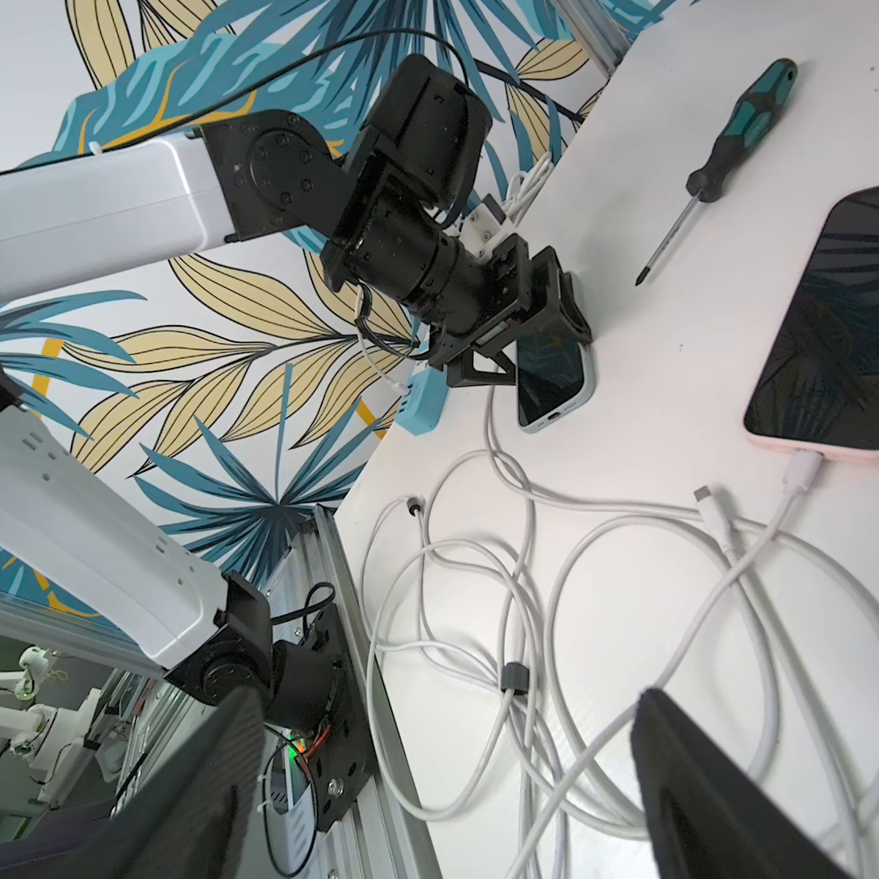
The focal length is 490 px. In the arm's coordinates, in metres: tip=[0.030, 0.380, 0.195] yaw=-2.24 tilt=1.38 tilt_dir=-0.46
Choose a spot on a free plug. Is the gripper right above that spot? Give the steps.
Free plug: pixel (704, 494)
Where the gripper would land: (819, 858)
Offset right in the picture ≈ 0.019 m, ignoring height (the point only appears left of the landing spot because of the viewpoint)
Offset up in the picture ≈ 0.142 m
Picture right, in the arm's axes = (cos(yaw), sin(yaw)) = (cos(-2.24), sin(-2.24)) = (-0.620, -0.784)
Picture up, in the arm's axes = (-sin(yaw), cos(yaw)) = (0.784, -0.620)
Move = offset right × picture right + offset up × picture up = 0.019 × (-0.620, -0.784) + 0.142 × (0.784, -0.620) = (0.100, -0.103) m
New position = tip + move = (0.030, 0.380) + (0.100, -0.103) = (0.130, 0.277) m
Length of the move = √(0.100² + (-0.103)²) = 0.144 m
Lined up (within 0.02 m)? 0.144 ≥ 0.02, so no
